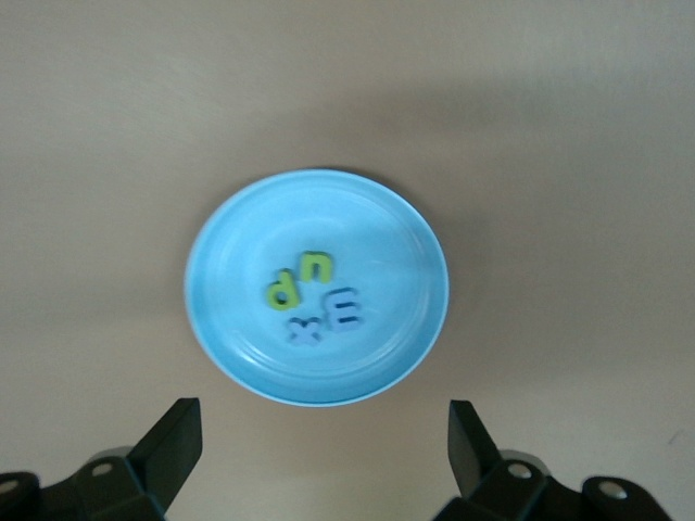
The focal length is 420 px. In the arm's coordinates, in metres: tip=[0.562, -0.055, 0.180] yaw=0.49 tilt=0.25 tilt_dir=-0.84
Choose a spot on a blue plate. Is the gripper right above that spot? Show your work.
Blue plate: at (317, 281)
Spot straight below the gripper: (323, 271)
Offset right in the picture ≈ -0.005 m
Offset up in the picture ≈ -0.011 m
Picture right, in the arm's axes = (cos(yaw), sin(yaw)) = (cos(0.49), sin(0.49)) = (0.882, 0.471)
Picture up, in the arm's axes = (-sin(yaw), cos(yaw)) = (-0.471, 0.882)
Move = offset right · picture right + offset up · picture up = -0.005 · (0.882, 0.471) + (-0.011) · (-0.471, 0.882) = (0.001, -0.012) m
Goal = tip + move = (0.562, -0.055) + (0.001, -0.012) = (0.563, -0.067) m
Distance to move = √(0.001² + (-0.012)²) = 0.012 m
Lined up (within 0.02 m)? 0.012 < 0.02, so yes
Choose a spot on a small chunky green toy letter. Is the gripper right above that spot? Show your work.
Small chunky green toy letter: at (283, 297)
Spot straight below the gripper: (323, 271)
Offset right in the picture ≈ -0.033 m
Offset up in the picture ≈ -0.023 m
Picture right, in the arm's axes = (cos(yaw), sin(yaw)) = (cos(0.49), sin(0.49)) = (0.882, 0.471)
Picture up, in the arm's axes = (-sin(yaw), cos(yaw)) = (-0.471, 0.882)
Move = offset right · picture right + offset up · picture up = -0.033 · (0.882, 0.471) + (-0.023) · (-0.471, 0.882) = (-0.018, -0.036) m
Goal = tip + move = (0.562, -0.055) + (-0.018, -0.036) = (0.544, -0.091) m
Distance to move = √((-0.018)² + (-0.036)²) = 0.040 m
Lined up (within 0.02 m)? 0.040 ≥ 0.02, so no
